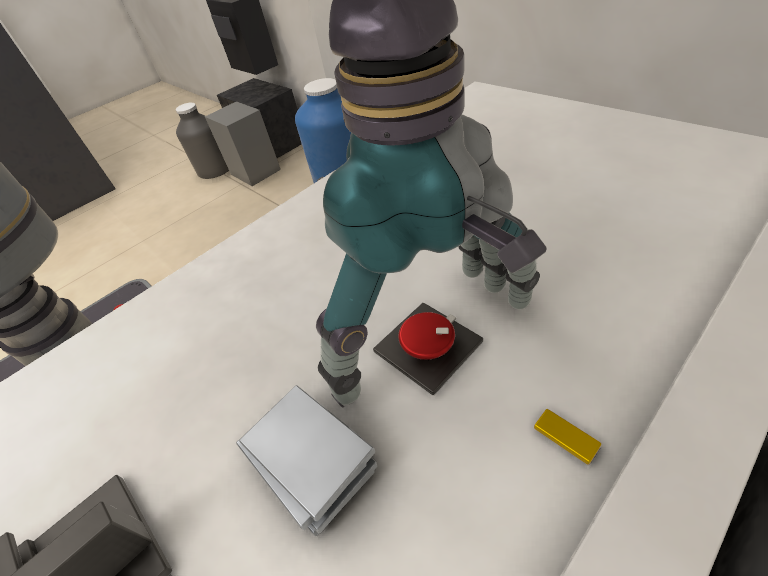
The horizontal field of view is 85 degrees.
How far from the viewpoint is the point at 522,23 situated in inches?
52.75

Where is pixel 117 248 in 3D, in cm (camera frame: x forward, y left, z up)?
(211.1, 133.1, 19.7)

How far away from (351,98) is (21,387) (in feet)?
1.890

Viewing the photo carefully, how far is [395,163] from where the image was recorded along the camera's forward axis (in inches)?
11.02

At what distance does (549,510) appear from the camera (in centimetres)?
36.0

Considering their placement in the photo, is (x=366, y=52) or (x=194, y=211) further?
(x=194, y=211)

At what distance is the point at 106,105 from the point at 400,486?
439.6 cm

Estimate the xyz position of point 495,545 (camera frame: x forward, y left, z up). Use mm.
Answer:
(348, -92, -212)

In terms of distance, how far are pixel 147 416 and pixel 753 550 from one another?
2.226 ft

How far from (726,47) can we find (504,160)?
78.4 centimetres

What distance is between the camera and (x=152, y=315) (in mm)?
596

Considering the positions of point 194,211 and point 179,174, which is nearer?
point 194,211

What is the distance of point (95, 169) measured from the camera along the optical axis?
242.7cm

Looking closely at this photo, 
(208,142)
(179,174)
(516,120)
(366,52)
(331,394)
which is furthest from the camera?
(179,174)

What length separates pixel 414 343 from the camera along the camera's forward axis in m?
0.467

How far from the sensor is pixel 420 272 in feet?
1.902

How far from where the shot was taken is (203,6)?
2609 millimetres

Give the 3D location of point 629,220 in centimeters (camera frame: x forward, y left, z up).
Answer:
(59.2, -34.4, 9.5)

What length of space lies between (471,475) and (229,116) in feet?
7.371

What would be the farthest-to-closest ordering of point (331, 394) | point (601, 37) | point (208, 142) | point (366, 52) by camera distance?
point (208, 142), point (601, 37), point (331, 394), point (366, 52)

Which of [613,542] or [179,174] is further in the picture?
[179,174]

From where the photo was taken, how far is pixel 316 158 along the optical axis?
6.352 ft

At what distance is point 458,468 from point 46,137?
2.750 meters
